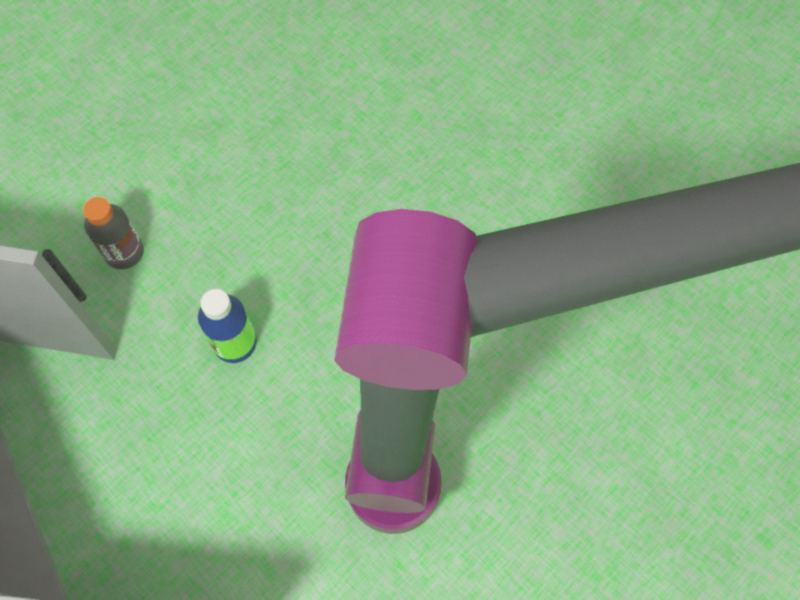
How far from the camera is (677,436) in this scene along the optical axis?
1.100 metres

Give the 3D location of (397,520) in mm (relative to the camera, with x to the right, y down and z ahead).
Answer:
(-3, 233, 1035)

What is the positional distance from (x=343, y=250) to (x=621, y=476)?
422mm

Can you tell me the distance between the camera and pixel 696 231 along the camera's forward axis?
2.108 ft

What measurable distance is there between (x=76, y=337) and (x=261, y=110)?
39.2cm

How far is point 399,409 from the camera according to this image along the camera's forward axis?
70.7 cm

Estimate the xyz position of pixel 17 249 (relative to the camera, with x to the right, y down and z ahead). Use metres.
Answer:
(-0.357, -0.047, 0.914)

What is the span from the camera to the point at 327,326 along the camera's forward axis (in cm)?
116.2

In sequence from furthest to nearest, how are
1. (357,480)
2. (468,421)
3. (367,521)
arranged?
(468,421) > (367,521) > (357,480)

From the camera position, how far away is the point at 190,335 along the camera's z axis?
1161 mm

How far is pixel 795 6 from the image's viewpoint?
133.4cm

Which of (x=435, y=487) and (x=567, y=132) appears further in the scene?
(x=567, y=132)

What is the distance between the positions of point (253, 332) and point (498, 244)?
0.585 meters

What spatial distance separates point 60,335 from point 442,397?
43.6 centimetres

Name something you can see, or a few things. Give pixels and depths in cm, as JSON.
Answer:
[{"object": "bottle", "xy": [226, 326], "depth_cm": 106.2}]

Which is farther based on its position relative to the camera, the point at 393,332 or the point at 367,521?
the point at 367,521

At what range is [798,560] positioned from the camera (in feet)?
3.425

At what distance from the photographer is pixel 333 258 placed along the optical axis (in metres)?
1.197
